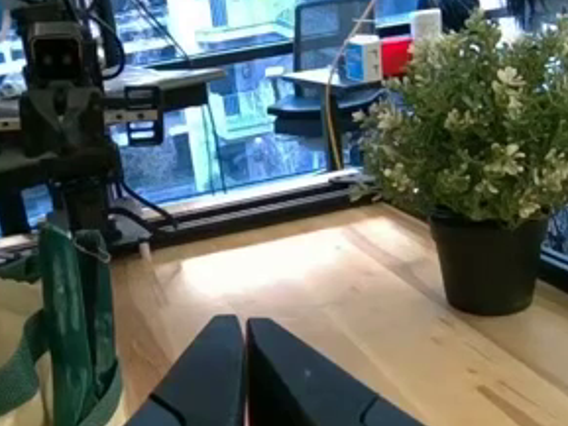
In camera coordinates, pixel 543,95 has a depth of 0.44 m.
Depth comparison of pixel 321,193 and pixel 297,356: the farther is pixel 321,193.
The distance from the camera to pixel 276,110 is 3.48 m.
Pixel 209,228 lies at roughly 0.78 m from the camera.
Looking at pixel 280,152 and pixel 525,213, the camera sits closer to pixel 525,213.
